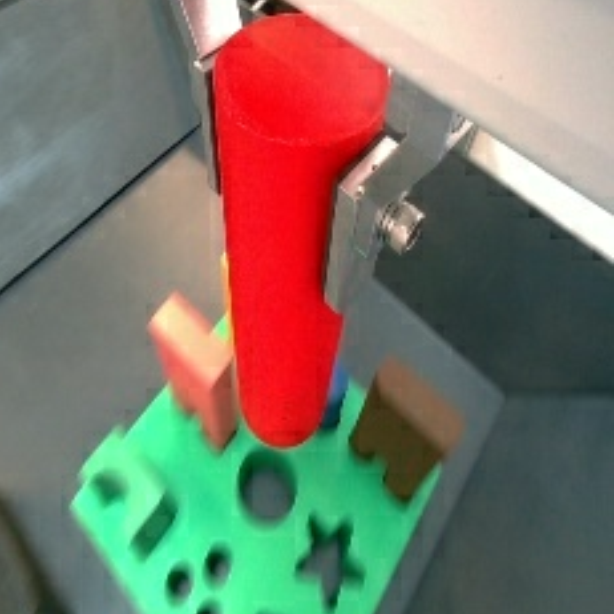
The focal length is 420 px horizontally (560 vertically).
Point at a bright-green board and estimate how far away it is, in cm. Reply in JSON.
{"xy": [200, 503], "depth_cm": 35.1}
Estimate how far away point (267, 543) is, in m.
0.339
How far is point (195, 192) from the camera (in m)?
0.571
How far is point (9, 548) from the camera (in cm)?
32.5
